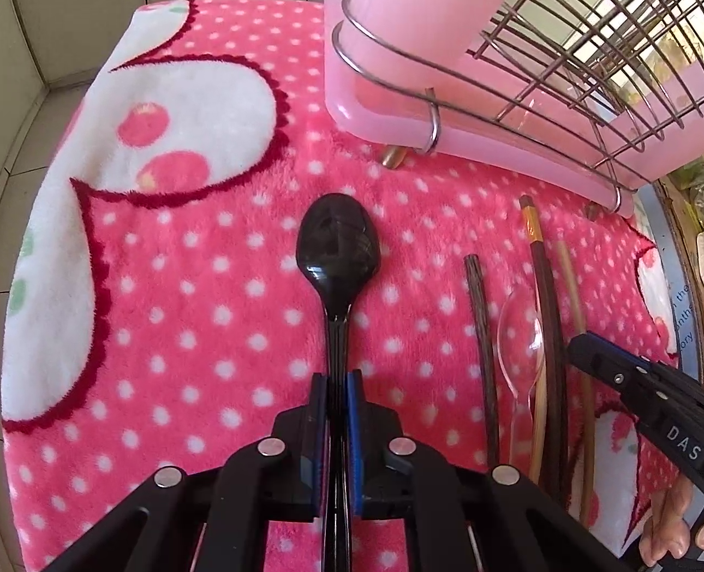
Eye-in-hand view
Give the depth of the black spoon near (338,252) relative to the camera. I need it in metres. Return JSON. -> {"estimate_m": 0.134}
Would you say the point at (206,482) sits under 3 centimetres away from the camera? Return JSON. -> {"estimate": false}
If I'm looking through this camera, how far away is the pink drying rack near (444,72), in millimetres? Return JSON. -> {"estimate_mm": 121}
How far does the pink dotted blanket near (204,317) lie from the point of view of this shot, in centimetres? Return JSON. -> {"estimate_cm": 12.2}
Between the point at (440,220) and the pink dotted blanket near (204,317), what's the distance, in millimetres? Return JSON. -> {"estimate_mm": 123}
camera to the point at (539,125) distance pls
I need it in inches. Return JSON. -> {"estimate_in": 6.4}
